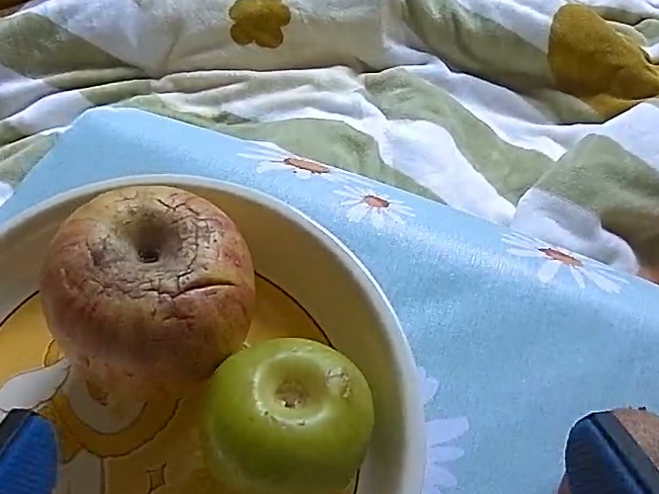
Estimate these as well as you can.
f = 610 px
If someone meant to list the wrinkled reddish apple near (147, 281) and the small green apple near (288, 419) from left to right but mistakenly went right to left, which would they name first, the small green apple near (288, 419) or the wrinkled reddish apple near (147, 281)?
The small green apple
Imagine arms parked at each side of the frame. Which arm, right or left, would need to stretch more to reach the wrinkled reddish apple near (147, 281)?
Right
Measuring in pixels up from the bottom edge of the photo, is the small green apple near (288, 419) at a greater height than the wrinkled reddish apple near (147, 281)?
No
